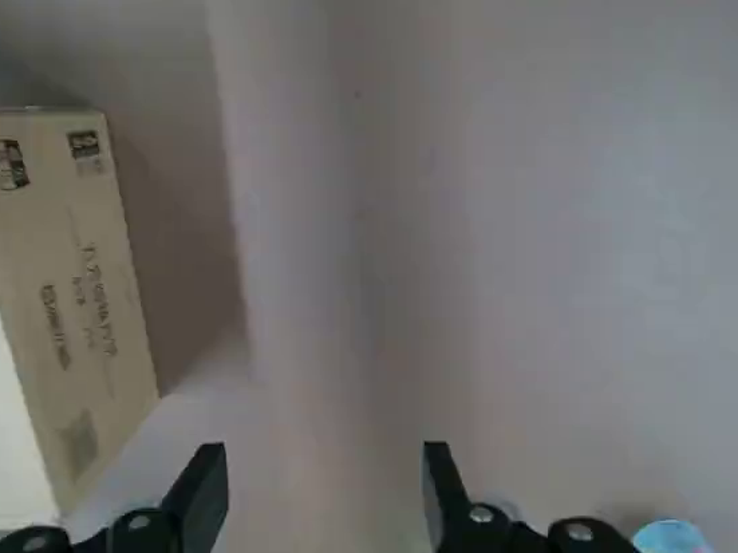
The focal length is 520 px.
Work out whether pixel column 90, row 465 or the box is the more distant one. Use a full sentence. If something is missing from the image, reply "n/a". Measured from the camera, the farther of pixel column 90, row 465 and the box is pixel column 90, row 465.
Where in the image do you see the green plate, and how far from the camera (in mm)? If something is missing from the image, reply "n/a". n/a
